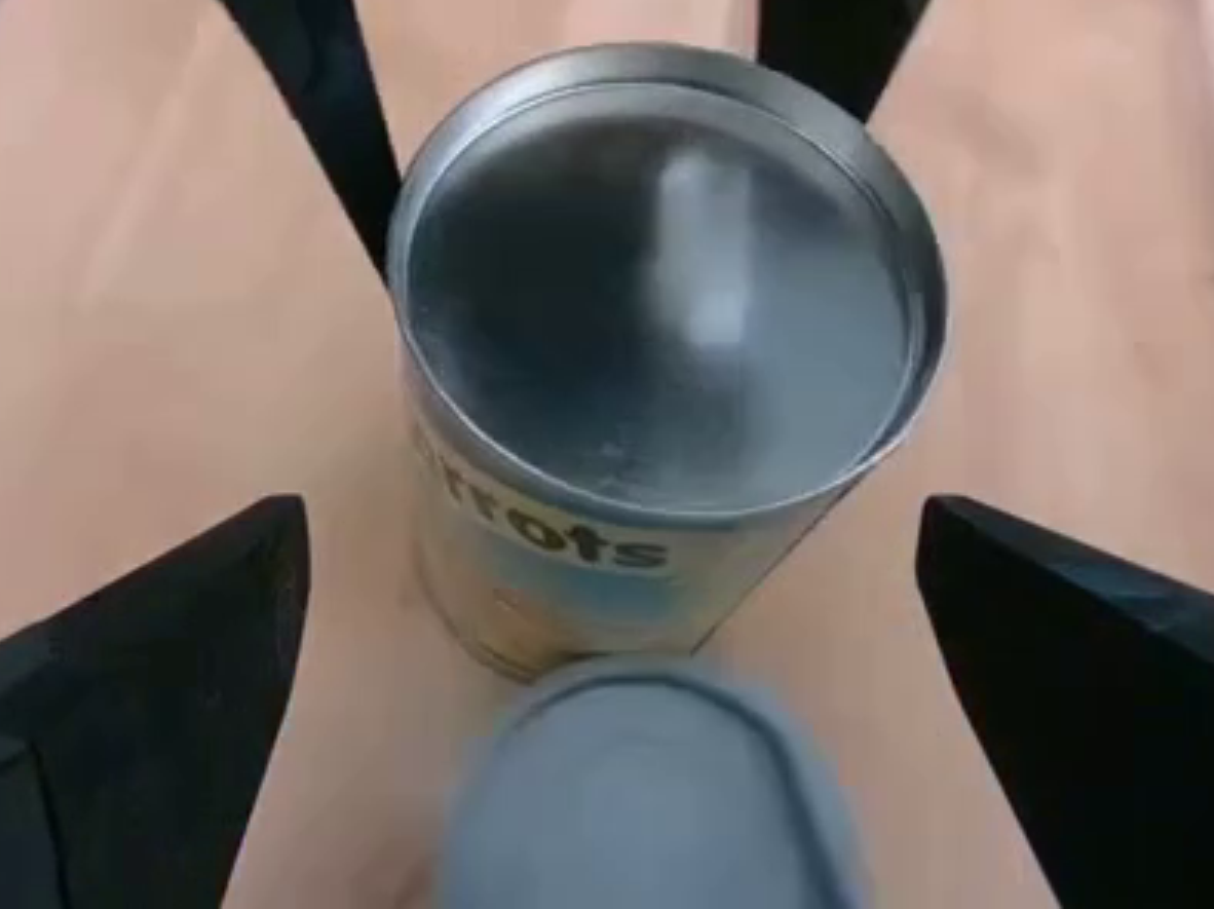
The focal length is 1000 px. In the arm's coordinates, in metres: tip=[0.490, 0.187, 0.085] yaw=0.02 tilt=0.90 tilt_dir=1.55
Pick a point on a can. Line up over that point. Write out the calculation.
Can: pixel (670, 275)
Where the gripper would land: (632, 530)
Gap right in the image ≈ 0.005 m
Gap up in the image ≈ 0.028 m
Image right, in the arm's axes = (cos(yaw), sin(yaw)) = (cos(0.02), sin(0.02)) = (1.000, 0.020)
Image up, in the arm's axes = (-sin(yaw), cos(yaw)) = (-0.020, 1.000)
Move = gap right × image right + gap up × image up = 0.005 × (1.000, 0.020) + 0.028 × (-0.020, 1.000) = (0.004, 0.028) m
Target = tip + move = (0.490, 0.187) + (0.004, 0.028) = (0.494, 0.215) m
Distance to move = √(0.004² + 0.028²) = 0.028 m
Lined up to begin with (within 0.02 m)? 0.028 ≥ 0.02, so no
